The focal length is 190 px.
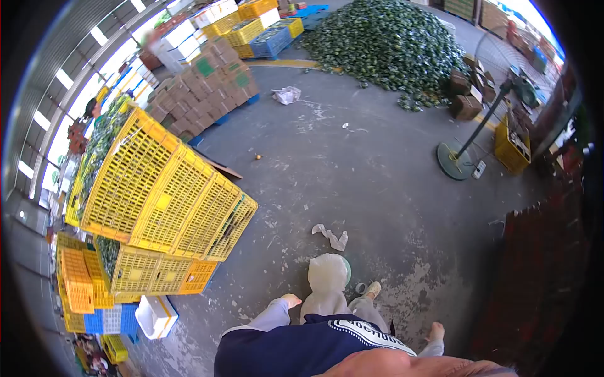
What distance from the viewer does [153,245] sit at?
30.45 inches

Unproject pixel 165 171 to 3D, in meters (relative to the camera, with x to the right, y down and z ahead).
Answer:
(-0.633, -0.096, 0.734)

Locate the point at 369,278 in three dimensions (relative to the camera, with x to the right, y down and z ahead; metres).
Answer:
(0.500, 0.639, 1.270)

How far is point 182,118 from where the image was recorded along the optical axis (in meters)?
1.788

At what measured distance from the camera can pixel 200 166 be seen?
2.991 feet

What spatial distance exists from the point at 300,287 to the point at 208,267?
756 mm

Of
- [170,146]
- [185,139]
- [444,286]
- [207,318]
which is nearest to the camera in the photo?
[170,146]

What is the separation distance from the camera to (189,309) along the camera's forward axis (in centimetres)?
144.7

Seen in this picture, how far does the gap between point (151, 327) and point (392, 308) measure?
7.328ft

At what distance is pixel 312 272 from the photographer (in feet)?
3.676

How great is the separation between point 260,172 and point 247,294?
3.704 feet

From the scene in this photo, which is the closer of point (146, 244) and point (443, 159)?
point (146, 244)

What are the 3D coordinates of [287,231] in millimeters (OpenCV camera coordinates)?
(-118, 317, 1545)

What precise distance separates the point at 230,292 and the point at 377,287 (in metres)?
1.202

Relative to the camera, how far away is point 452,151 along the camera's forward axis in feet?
4.601

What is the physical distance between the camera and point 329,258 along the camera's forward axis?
3.747 feet

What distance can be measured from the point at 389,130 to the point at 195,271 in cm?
207.6

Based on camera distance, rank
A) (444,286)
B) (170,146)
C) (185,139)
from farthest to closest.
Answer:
(185,139), (444,286), (170,146)

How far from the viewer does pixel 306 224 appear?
1.520 meters

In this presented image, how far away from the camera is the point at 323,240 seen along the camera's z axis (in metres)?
1.453

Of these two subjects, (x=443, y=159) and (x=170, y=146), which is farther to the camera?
(x=443, y=159)

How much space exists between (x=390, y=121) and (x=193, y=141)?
234.1cm

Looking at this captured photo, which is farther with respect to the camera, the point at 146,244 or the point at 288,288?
the point at 288,288
